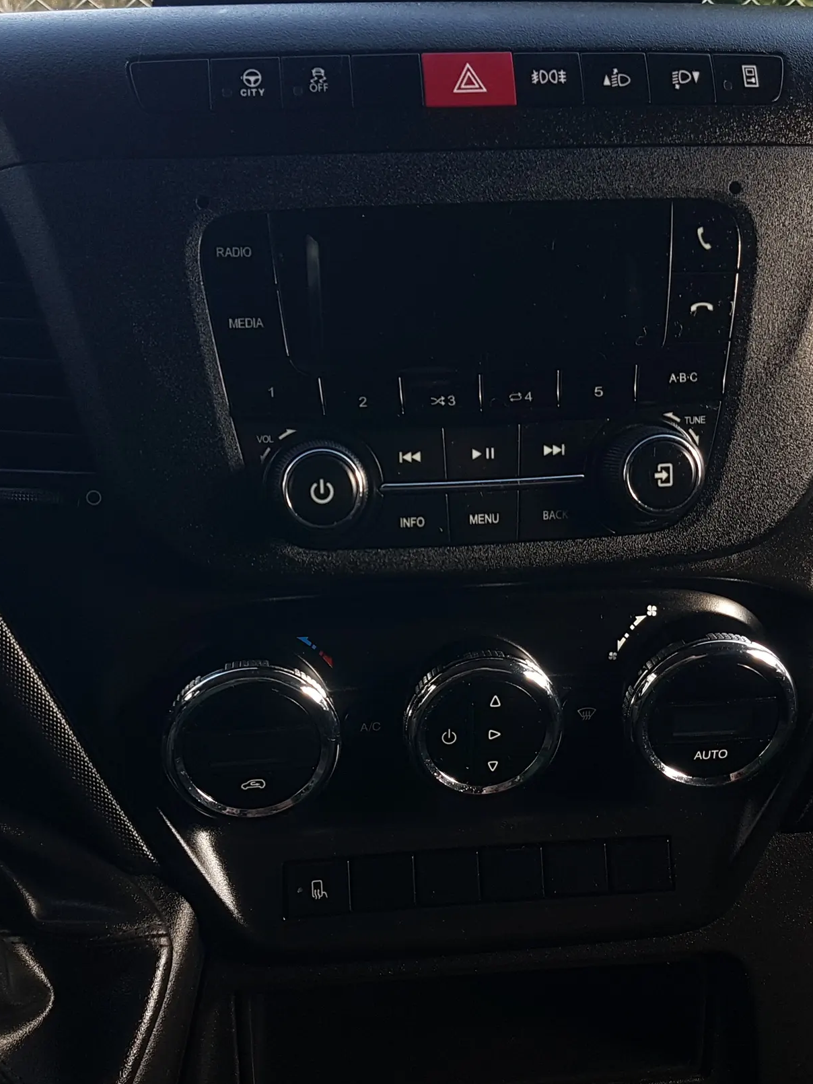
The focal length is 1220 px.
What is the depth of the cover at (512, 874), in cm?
49.8
